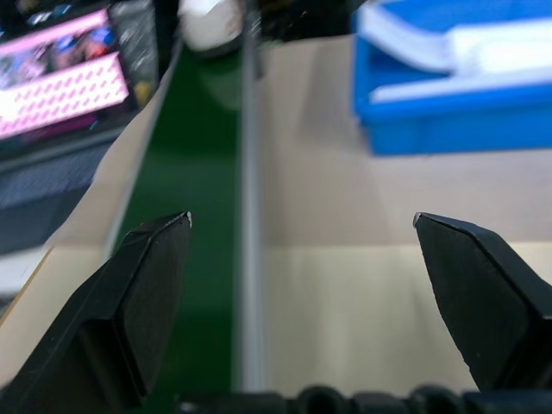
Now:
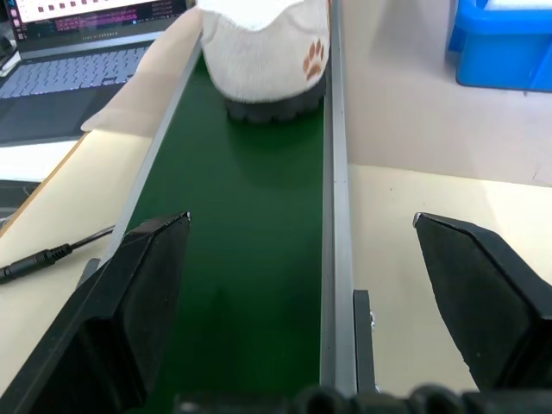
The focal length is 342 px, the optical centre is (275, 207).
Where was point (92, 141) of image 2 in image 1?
[55, 258]
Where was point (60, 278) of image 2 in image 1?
hidden
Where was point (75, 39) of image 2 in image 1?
[39, 148]
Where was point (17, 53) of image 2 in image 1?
out of view
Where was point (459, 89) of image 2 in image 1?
[372, 160]
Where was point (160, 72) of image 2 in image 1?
[114, 179]
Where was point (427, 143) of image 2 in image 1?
[348, 217]
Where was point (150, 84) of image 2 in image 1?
[105, 192]
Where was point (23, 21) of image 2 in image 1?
out of view
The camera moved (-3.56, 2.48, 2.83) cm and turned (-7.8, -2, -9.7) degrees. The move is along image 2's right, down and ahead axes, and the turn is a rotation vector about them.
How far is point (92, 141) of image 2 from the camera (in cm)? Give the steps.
In image 1: (55, 258)
Lens distortion: small
Without the rotation = (55, 258) rotated by (7.8, 2, 9.7) degrees = (71, 175)
Parallax in y = 175 - 141 = 34 px
Pixels from centre = 175 - 207 = -32 px
Depth = (focal length * move down - pixels from centre * move ahead) / parallax = (342 * 2.48 - (-32) * 2.83) / 34 = (848.16 - (-90.56)) / 34 = 938.72 / 34 = 27.6 cm
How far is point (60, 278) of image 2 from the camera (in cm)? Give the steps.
In image 1: hidden, so can't triangulate
Depth: about 19.4 cm
